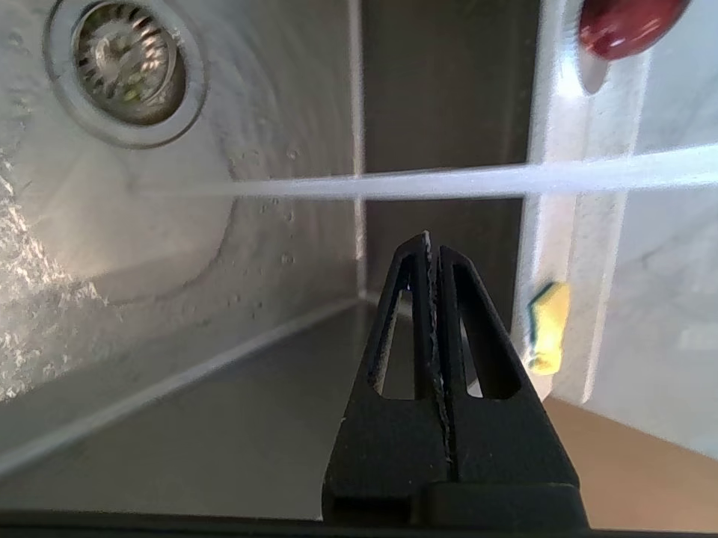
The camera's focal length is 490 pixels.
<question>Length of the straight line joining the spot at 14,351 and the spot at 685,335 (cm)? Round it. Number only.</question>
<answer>62</answer>
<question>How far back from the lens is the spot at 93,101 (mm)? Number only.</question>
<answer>372</answer>
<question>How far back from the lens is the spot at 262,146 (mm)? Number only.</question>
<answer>487</answer>
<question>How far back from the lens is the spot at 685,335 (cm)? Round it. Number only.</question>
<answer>50</answer>
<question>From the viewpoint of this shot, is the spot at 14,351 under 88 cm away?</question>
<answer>yes</answer>
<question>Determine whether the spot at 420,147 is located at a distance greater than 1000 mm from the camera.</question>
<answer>no</answer>
